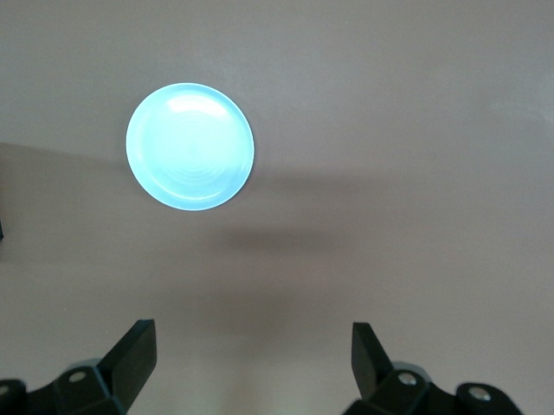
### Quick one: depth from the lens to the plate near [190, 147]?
about 50.5 cm

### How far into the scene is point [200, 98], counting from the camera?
about 48.7 cm

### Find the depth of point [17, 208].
about 51.6 cm

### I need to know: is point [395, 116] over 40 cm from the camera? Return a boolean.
true

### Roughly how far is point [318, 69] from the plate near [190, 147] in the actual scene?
about 22.1 cm

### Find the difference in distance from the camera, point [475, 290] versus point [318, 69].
about 10.2 cm

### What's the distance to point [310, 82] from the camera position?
about 49.4 cm

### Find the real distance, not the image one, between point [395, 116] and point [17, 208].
about 60.1 cm

